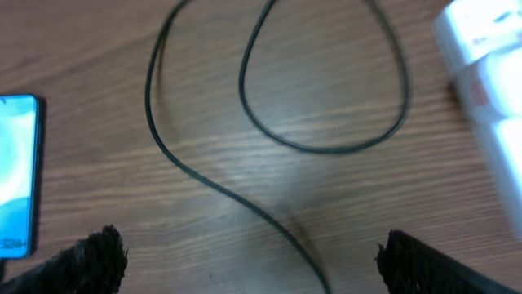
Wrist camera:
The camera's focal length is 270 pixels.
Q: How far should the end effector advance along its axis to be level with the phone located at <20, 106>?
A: Roughly 17.9 centimeters ahead of the tips.
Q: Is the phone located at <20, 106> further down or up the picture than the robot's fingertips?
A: In the picture, the phone located at <20, 106> appears further up.
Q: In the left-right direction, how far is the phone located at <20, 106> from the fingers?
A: Should be 23.7 centimeters to the left.
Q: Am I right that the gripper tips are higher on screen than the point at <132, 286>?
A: Yes.
